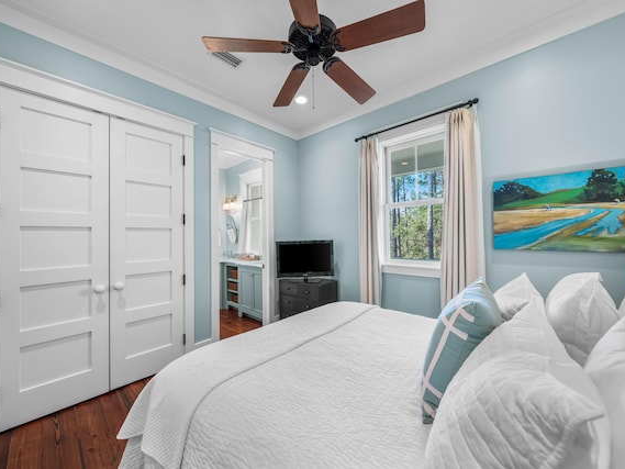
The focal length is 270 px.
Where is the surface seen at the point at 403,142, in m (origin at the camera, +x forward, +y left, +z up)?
(3.08, -1.05, 1.06)

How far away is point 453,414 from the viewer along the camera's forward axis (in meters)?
0.59

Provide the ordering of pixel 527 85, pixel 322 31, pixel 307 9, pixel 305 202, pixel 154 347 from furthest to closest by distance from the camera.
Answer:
pixel 305 202
pixel 154 347
pixel 527 85
pixel 322 31
pixel 307 9

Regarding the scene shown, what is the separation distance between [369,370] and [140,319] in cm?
223

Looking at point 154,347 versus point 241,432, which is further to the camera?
point 154,347

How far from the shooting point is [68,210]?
2156mm

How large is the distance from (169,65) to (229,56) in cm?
63

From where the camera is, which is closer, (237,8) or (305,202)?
(237,8)

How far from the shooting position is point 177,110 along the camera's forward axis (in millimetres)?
2800

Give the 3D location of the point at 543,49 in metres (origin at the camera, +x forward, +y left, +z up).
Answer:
(2.09, -1.83, 1.46)

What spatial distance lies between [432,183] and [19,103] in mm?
3524

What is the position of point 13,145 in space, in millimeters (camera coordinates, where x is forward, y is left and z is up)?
(1936, 2085, 621)

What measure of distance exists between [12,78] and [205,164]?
4.74ft

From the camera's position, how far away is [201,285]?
296 centimetres

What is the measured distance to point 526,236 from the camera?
83.4 inches

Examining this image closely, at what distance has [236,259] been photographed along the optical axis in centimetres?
485

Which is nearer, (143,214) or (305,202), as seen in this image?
(143,214)

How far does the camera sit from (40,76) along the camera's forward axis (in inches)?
80.1

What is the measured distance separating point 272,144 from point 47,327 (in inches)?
117

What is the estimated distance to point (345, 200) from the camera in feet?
11.5

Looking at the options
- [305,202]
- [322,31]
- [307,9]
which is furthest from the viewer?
[305,202]

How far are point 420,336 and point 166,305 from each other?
233cm

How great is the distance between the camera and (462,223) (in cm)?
241
